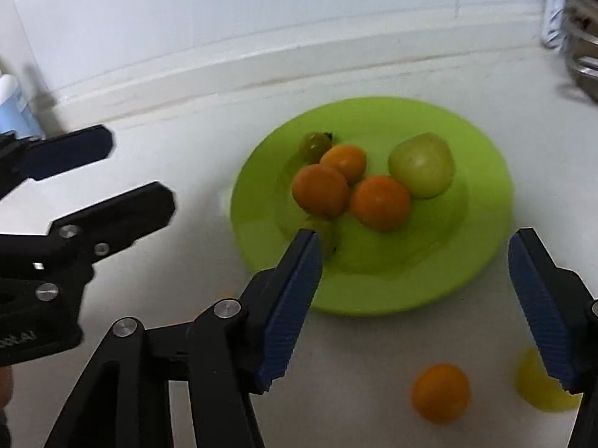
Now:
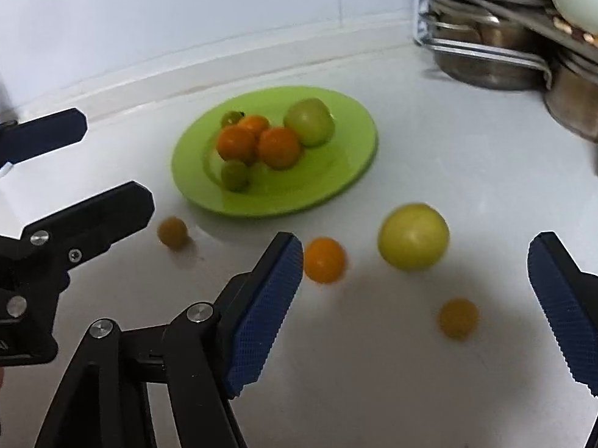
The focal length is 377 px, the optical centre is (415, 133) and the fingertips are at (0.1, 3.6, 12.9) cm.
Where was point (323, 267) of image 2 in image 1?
[439, 405]
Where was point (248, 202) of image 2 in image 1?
[336, 285]
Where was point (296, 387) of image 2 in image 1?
out of view
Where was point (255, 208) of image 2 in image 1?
[347, 299]
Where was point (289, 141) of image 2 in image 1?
[397, 198]
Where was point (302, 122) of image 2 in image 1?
[414, 168]
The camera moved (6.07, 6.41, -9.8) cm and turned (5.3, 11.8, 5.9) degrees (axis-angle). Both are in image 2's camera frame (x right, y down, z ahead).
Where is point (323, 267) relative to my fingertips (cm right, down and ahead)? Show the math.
Match in image 1: (439, 405)
Lens distortion: too large to triangulate
Estimated depth ≈ 24.4 cm
Right of the camera ≈ -6.3 cm
Down from the camera ≈ 9.3 cm
From the fingertips = (right, down, depth) − fingertips = (-6.3, 9.3, 24.4) − (0.1, 3.6, 12.9) = (-6.4, 5.7, 11.5) cm
Is that point where the fingertips would close? no
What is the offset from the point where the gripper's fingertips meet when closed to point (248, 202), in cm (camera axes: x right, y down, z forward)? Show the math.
Match in image 1: (336, 285)
Lens distortion: large, but it mostly cancels out here
With the camera's turn undone = (336, 285) rotated by (-5.3, -11.8, -5.9) degrees = (265, 352)
Parallax in y = 352 − 202 = 150 px
Pixels from centre = 352 − 133 = 219 px
Depth = (focal length × move down − pixels from centre × move ahead) / parallax = (377 × 6.41 − 219 × (-9.8)) / 150 = (2416.57 − (-2146.2)) / 150 = 4562.77 / 150 = 30.4 cm
Right of the camera ≈ -14.7 cm
Down from the camera ≈ 6.0 cm
From the fingertips = (right, down, depth) − fingertips = (-14.7, 6.0, 30.4) − (0.1, 3.6, 12.9) = (-14.8, 2.4, 17.5) cm
Is that point where the fingertips would close? no
